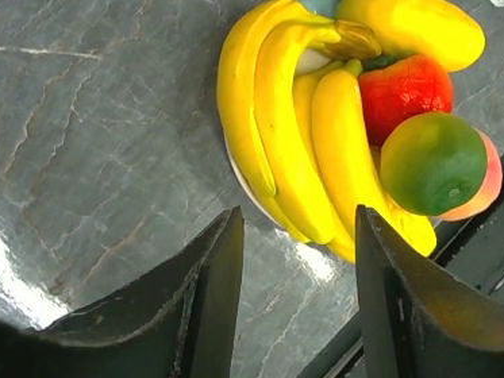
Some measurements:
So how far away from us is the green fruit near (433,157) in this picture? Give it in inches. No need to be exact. 14 in
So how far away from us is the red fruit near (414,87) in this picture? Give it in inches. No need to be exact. 15 in
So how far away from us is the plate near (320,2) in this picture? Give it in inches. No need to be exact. 17 in
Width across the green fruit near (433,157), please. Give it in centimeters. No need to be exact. 7 cm
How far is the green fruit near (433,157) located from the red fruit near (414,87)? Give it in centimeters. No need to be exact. 6 cm
